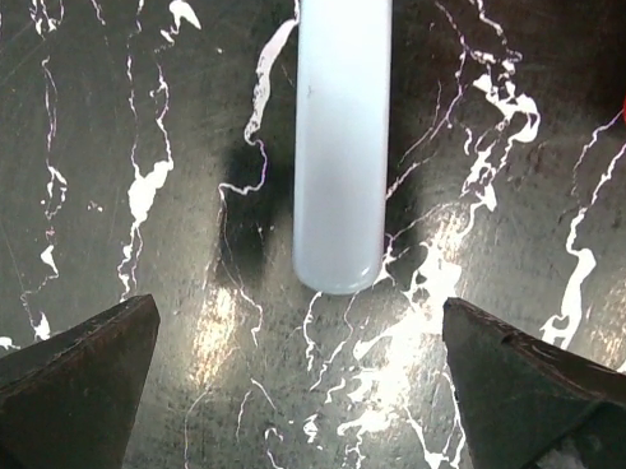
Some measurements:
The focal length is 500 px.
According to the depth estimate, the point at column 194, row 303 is 20.9 centimeters from the camera.
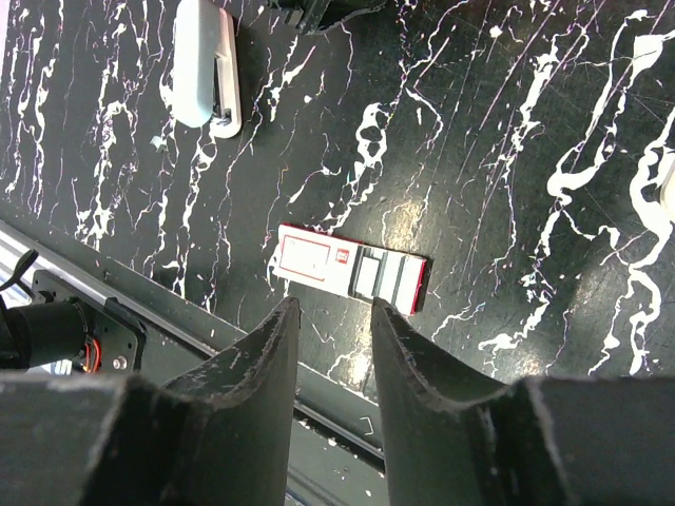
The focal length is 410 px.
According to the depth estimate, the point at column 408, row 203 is 27.8 centimeters from the camera.
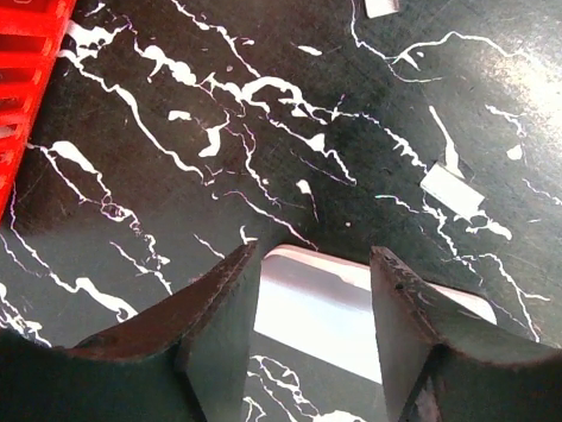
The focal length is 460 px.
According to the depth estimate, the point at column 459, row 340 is 7.3 centimeters from the camera.
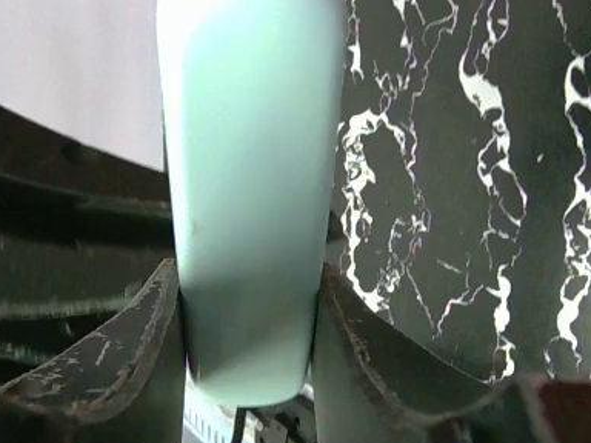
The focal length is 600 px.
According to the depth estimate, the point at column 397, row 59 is 33.8 centimeters from the camera.
